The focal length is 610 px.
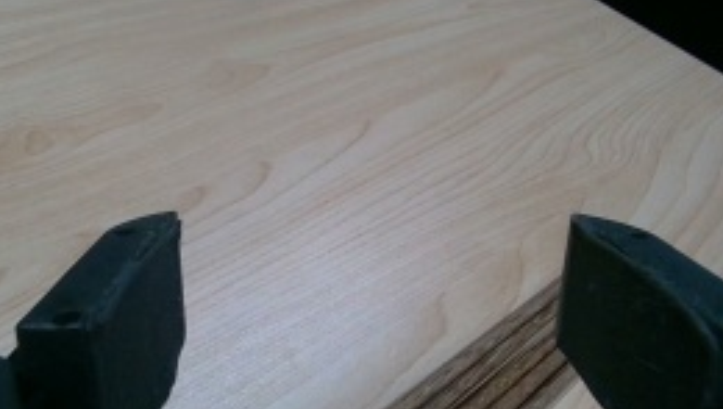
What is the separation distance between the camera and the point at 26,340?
0.218ft

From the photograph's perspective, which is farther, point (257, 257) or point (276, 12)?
point (276, 12)

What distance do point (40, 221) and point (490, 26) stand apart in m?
0.312

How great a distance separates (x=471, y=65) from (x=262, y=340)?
0.233m

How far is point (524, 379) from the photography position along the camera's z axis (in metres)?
0.218

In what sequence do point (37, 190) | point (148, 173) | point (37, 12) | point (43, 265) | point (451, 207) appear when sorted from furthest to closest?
point (37, 12), point (451, 207), point (148, 173), point (37, 190), point (43, 265)

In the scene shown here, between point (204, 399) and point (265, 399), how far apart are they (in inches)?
0.78

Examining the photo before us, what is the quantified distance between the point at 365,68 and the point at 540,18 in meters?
0.168

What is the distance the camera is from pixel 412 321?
23.1 centimetres

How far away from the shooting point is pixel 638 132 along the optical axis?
36.5 centimetres

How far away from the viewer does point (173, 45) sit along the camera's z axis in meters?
0.316

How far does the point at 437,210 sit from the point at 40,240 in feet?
0.543

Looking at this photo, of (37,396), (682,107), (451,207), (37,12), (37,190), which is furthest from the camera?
(682,107)

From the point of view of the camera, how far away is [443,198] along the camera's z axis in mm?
283

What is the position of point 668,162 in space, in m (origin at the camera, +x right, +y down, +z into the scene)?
(0.170, -0.023, 0.349)

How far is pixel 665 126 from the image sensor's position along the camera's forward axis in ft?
1.234

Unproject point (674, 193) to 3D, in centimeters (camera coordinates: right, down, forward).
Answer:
(16.3, -0.6, 32.9)

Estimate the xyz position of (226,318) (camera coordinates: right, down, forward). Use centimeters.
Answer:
(-4.8, 4.1, 21.1)

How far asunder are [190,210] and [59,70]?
4.26 inches

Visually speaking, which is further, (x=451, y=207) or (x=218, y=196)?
(x=451, y=207)

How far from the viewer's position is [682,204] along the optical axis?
0.325 m

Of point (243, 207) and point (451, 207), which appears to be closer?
point (243, 207)

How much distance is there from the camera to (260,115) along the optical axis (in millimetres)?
293
